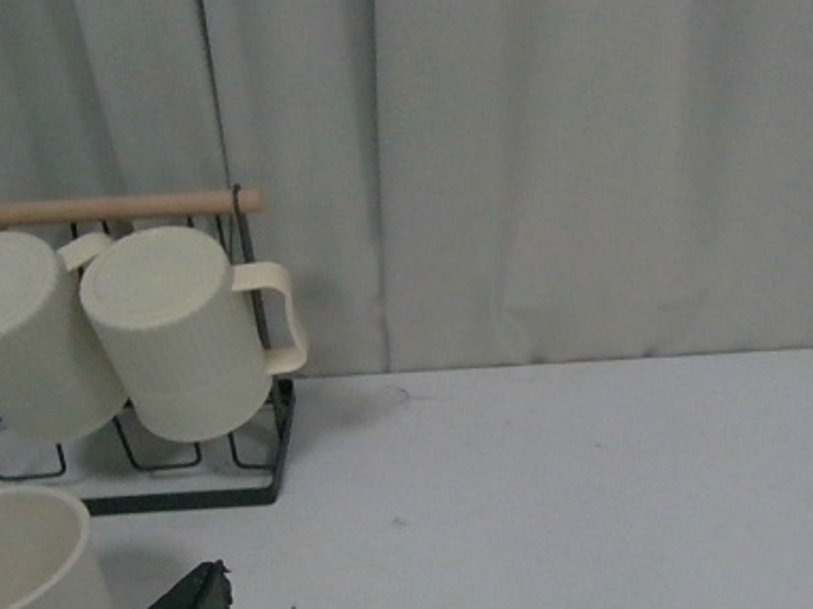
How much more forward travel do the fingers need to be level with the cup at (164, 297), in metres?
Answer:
0.310 m
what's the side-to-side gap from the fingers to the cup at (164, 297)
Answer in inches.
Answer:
Left: 6.4 in
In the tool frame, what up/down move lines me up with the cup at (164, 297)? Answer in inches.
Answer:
Down: 4.2 in
